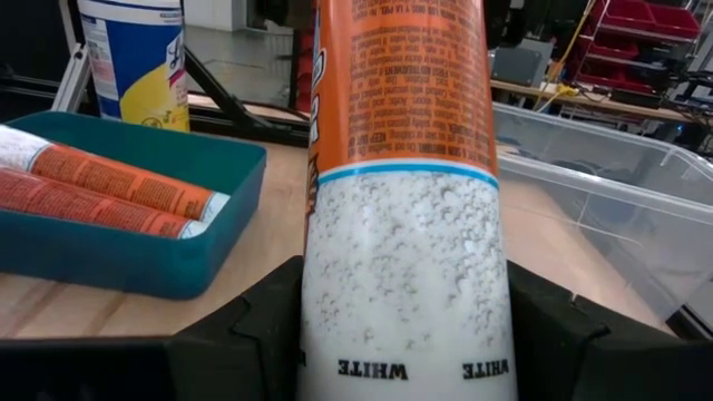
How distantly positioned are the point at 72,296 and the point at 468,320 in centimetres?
32.2

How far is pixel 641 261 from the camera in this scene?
0.842 ft

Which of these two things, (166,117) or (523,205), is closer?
(523,205)

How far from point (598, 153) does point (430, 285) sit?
39.6cm

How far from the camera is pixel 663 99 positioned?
2.28 metres

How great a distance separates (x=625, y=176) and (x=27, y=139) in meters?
0.56

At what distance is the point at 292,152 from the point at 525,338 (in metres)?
0.53

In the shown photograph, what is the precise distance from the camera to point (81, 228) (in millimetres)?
251

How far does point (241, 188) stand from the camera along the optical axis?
32.8 centimetres

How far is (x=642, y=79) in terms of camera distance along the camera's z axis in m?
3.52

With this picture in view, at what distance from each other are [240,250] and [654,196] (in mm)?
334

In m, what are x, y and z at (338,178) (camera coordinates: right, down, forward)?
(-0.004, -0.005, 0.076)

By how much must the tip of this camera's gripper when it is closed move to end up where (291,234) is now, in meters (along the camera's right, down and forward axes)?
(-0.083, 0.014, 0.276)

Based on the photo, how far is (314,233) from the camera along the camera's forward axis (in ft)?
0.26

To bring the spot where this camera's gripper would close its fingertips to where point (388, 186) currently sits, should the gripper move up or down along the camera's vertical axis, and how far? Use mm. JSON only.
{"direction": "up", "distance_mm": 22}

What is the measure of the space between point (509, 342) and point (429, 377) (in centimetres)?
2.1

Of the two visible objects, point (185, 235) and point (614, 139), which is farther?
point (614, 139)

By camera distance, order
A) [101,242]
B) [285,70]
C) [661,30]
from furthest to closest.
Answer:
[661,30] → [285,70] → [101,242]

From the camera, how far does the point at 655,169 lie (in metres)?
0.35

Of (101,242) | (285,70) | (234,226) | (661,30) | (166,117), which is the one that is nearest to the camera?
(101,242)

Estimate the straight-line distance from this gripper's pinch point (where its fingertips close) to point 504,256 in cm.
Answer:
3.8

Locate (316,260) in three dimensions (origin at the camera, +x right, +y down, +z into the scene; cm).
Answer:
(-0.9, 1.2, 7.6)

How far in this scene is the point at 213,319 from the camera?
6.4 centimetres

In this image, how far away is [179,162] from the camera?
0.42 metres

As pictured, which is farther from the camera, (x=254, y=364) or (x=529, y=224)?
(x=529, y=224)

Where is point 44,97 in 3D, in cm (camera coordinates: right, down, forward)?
(-50.7, -17.1, 57.1)

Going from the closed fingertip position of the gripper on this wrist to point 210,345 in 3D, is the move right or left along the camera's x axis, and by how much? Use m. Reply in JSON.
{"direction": "left", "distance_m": 0.029}
